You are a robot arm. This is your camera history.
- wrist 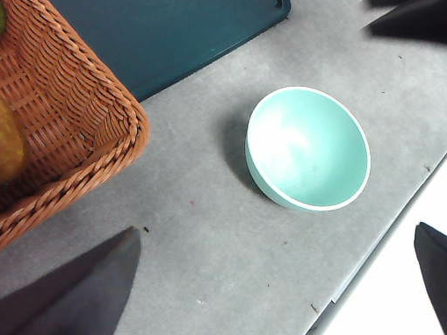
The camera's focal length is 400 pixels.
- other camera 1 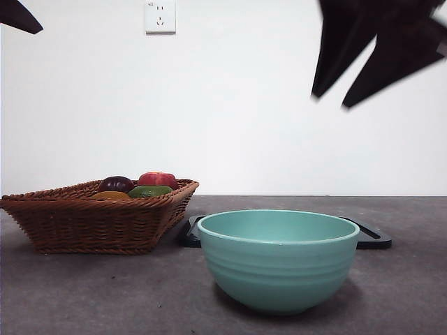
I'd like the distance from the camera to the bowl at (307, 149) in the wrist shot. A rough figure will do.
The distance between the camera and the bowl at (307, 149) in the wrist shot comes out to 422 millimeters.
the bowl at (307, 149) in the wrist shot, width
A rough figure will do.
The estimated width of the bowl at (307, 149) in the wrist shot is 119 millimeters.
